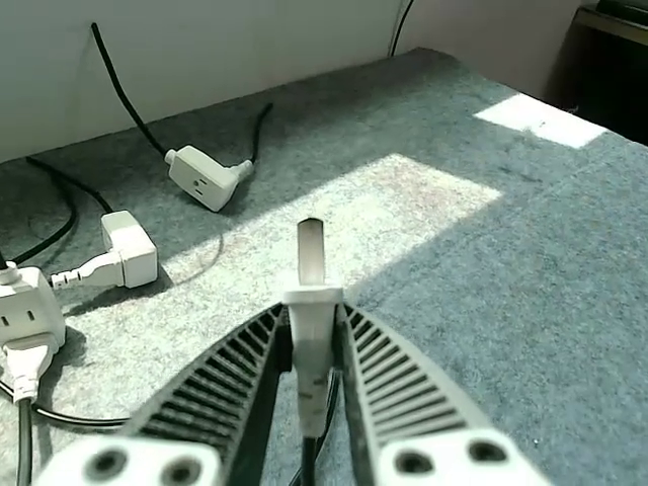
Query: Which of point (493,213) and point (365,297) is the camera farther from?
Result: point (493,213)
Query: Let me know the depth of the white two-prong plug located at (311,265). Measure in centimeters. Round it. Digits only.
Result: 13
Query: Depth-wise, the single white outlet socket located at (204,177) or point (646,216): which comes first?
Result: single white outlet socket located at (204,177)
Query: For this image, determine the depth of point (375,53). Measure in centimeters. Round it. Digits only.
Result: 62
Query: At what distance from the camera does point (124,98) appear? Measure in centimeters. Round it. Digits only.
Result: 40
